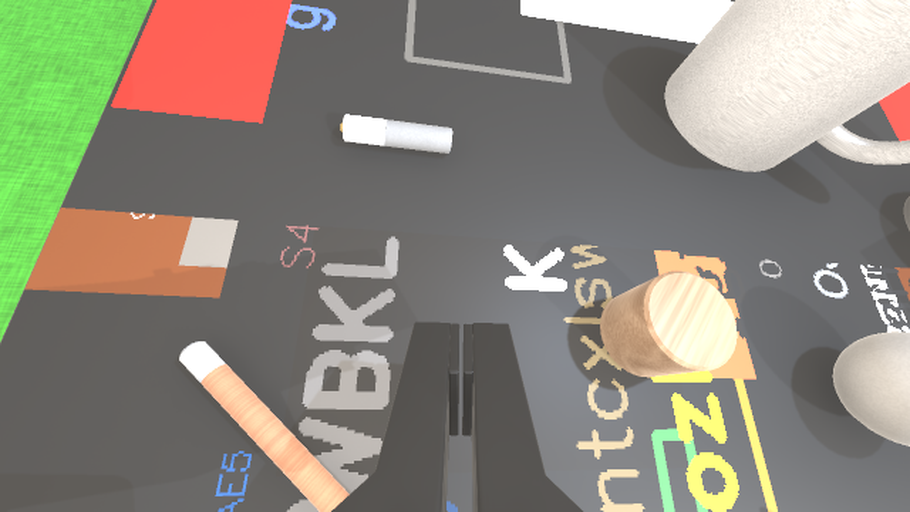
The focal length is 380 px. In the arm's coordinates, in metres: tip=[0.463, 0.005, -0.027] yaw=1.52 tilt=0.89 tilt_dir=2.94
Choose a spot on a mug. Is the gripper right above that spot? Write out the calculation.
Mug: pixel (792, 80)
Where the gripper would land if lowered straight down: (445, 366)
Gap right in the image ~ 0.127 m
Gap up in the image ~ 0.107 m
Image right, in the arm's axes = (cos(yaw), sin(yaw)) = (cos(1.52), sin(1.52)) = (0.051, 0.999)
Image up, in the arm's axes = (-sin(yaw), cos(yaw)) = (-0.999, 0.051)
Move = gap right * image right + gap up * image up = 0.127 * (0.051, 0.999) + 0.107 * (-0.999, 0.051) = (-0.100, 0.132) m
Target = tip + move = (0.463, 0.005) + (-0.100, 0.132) = (0.363, 0.137) m
Length of the move = sqrt((-0.100)**2 + 0.132**2) = 0.166 m
Lined up (within 0.02 m)? 0.166 >= 0.02, so no
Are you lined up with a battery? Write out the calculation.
Battery: pixel (395, 134)
Where the gripper would land if lowered straight down: (445, 366)
Gap right in the image ~ -0.024 m
Gap up in the image ~ 0.089 m
Image right, in the arm's axes = (cos(yaw), sin(yaw)) = (cos(1.52), sin(1.52)) = (0.051, 0.999)
Image up, in the arm's axes = (-sin(yaw), cos(yaw)) = (-0.999, 0.051)
Move = gap right * image right + gap up * image up = -0.024 * (0.051, 0.999) + 0.089 * (-0.999, 0.051) = (-0.090, -0.019) m
Target = tip + move = (0.463, 0.005) + (-0.090, -0.019) = (0.373, -0.014) m
Length of the move = sqrt((-0.090)**2 + (-0.019)**2) = 0.092 m
Lined up (within 0.02 m)? 0.092 >= 0.02, so no
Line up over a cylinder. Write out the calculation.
Cylinder: pixel (668, 326)
Where the gripper would land if lowered straight down: (445, 366)
Gap right in the image ~ 0.066 m
Gap up in the image ~ 0.011 m
Image right, in the arm's axes = (cos(yaw), sin(yaw)) = (cos(1.52), sin(1.52)) = (0.051, 0.999)
Image up, in the arm's axes = (-sin(yaw), cos(yaw)) = (-0.999, 0.051)
Move = gap right * image right + gap up * image up = 0.066 * (0.051, 0.999) + 0.011 * (-0.999, 0.051) = (-0.008, 0.066) m
Target = tip + move = (0.463, 0.005) + (-0.008, 0.066) = (0.455, 0.071) m
Length of the move = sqrt((-0.008)**2 + 0.066**2) = 0.066 m
Lined up already (within 0.02 m)? 0.066 >= 0.02, so no
